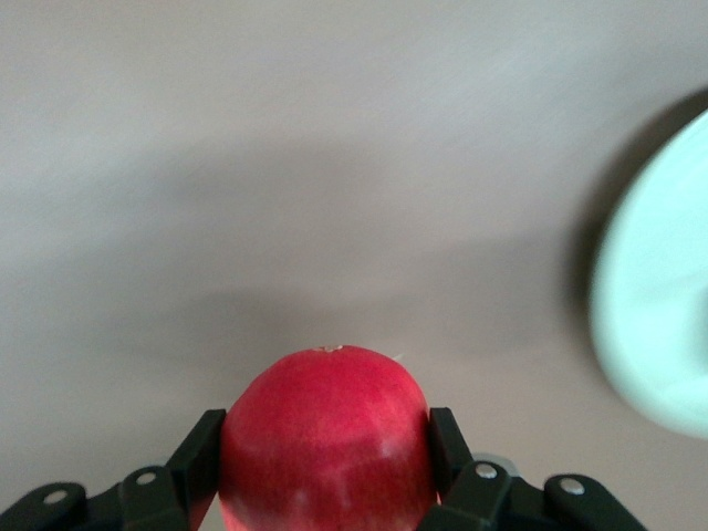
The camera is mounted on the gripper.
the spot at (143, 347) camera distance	27.8 centimetres
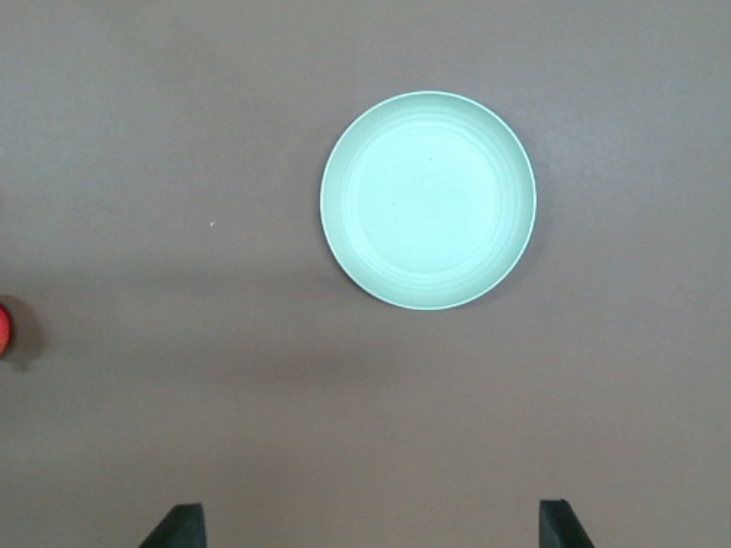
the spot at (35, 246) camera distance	66.6 centimetres
